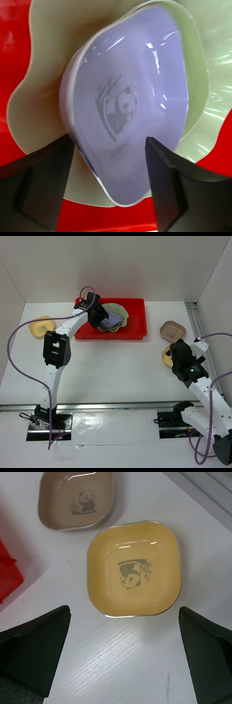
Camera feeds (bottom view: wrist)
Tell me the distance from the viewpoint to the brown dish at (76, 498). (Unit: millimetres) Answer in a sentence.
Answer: The brown dish at (76, 498) lies at roughly 371 millimetres from the camera.
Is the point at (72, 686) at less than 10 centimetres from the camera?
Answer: no
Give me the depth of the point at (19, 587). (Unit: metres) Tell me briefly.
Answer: The point at (19, 587) is at a depth of 0.380 metres.
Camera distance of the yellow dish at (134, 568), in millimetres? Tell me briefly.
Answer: The depth of the yellow dish at (134, 568) is 315 millimetres.
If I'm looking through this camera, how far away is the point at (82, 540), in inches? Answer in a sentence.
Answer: The z-distance from the camera to the point at (82, 540) is 14.0 inches.
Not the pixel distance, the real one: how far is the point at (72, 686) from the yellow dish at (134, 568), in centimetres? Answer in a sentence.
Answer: A string stretched from the point at (72, 686) to the yellow dish at (134, 568) would measure 22.1 centimetres.
